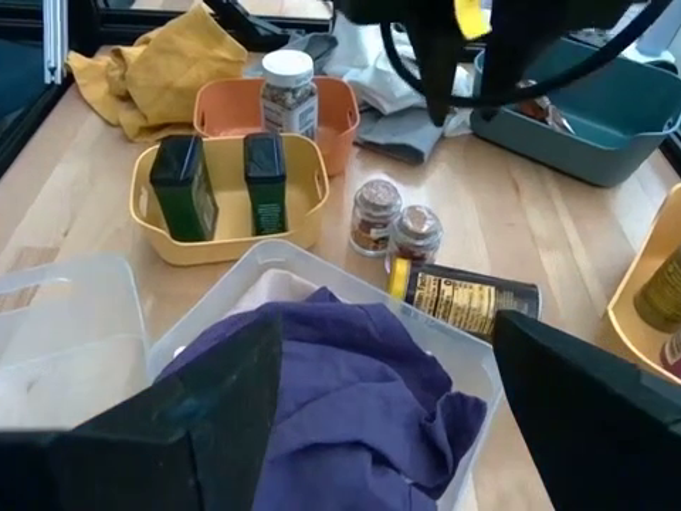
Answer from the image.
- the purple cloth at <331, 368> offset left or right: 0.016 m left
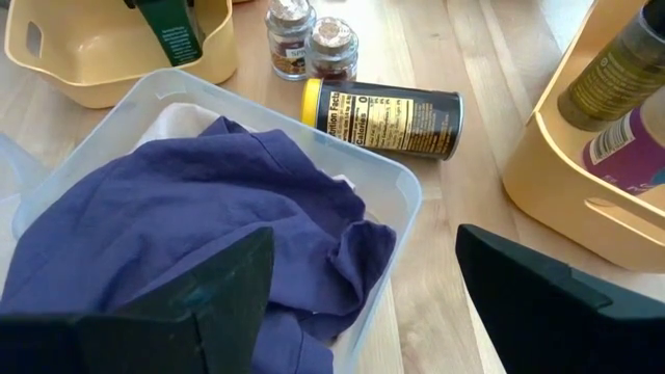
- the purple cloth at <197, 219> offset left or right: 0.075 m left
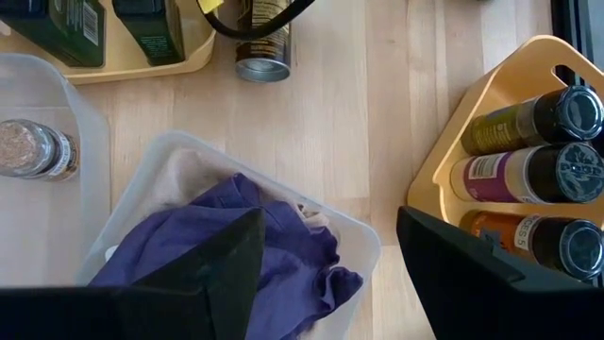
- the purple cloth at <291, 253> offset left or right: 0.017 m left
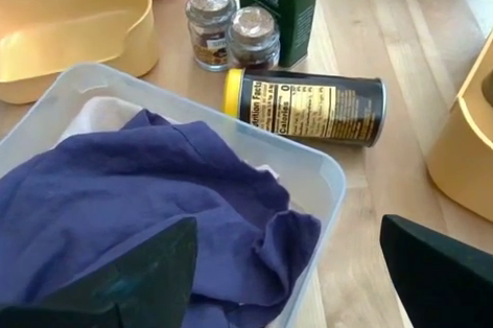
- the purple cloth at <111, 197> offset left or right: 0.083 m left
